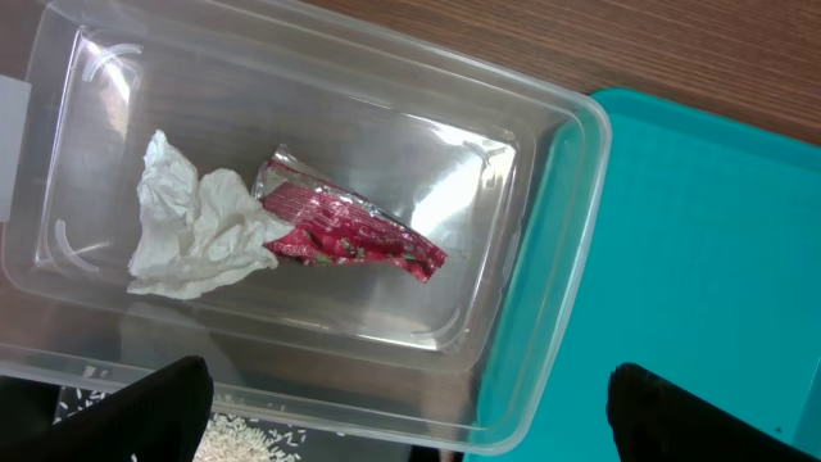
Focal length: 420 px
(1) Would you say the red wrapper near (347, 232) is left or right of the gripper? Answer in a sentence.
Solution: The lateral correction needed for the red wrapper near (347, 232) is to the left.
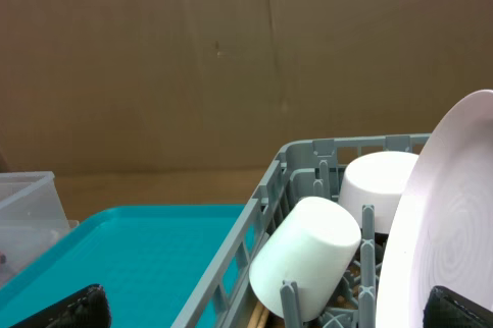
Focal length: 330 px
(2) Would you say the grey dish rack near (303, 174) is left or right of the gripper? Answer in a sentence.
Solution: The lateral correction needed for the grey dish rack near (303, 174) is to the right.
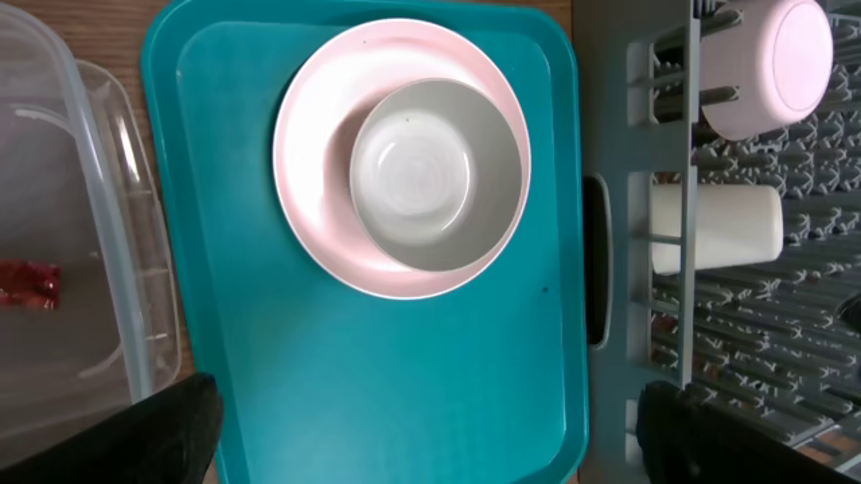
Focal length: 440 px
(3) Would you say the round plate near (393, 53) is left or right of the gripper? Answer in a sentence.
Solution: The lateral correction needed for the round plate near (393, 53) is to the left.
